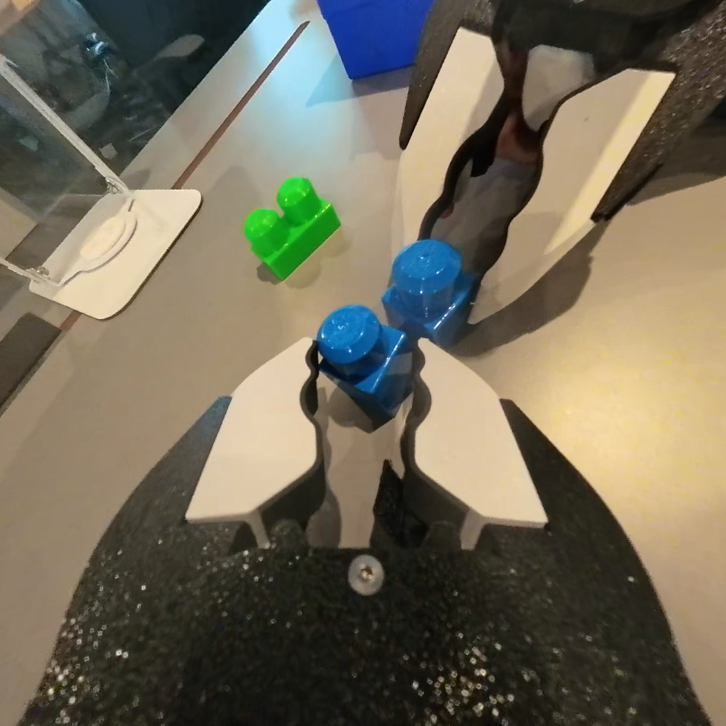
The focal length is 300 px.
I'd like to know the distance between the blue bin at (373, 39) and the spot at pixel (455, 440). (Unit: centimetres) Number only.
38.2

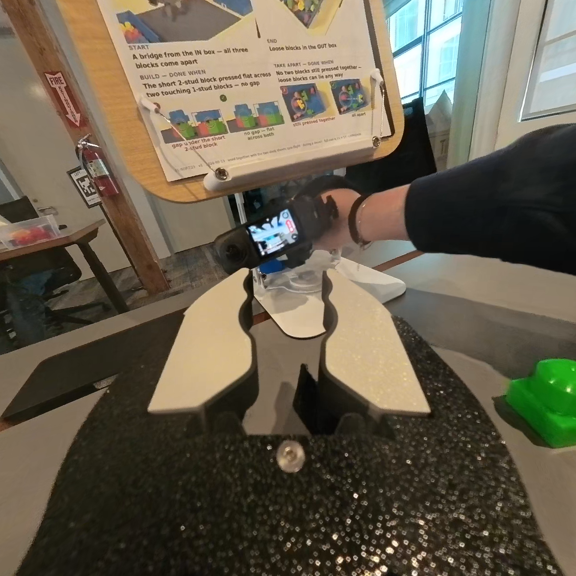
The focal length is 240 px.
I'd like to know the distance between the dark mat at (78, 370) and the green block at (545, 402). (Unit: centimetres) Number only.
41.0

